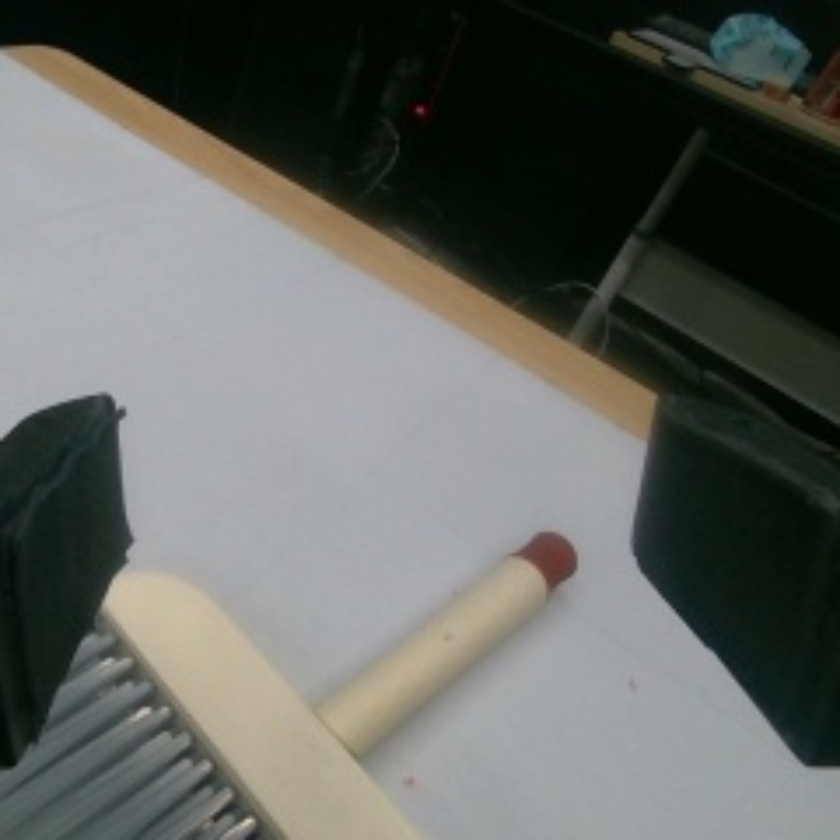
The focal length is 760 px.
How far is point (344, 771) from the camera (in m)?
0.213
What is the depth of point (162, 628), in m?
0.232
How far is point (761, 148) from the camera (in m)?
0.967
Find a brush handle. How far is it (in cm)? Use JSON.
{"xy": [495, 607], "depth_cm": 27.6}
